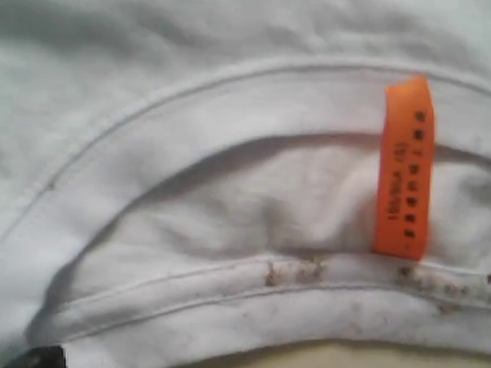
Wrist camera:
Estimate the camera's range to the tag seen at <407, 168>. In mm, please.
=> 130 mm
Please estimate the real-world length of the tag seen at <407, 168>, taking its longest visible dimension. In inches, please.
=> 1.8 in
